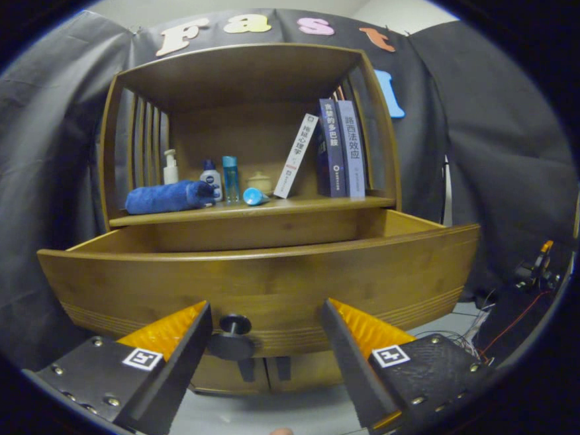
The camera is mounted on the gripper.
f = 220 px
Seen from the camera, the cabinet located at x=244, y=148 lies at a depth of 639 mm.
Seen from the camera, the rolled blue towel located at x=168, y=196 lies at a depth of 356 mm.
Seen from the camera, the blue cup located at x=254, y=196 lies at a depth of 363 mm.
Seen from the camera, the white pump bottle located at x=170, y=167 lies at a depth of 521 mm.
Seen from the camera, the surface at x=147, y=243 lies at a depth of 386 mm.
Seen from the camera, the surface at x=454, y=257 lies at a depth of 180 mm.
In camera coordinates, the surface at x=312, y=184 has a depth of 666 mm.
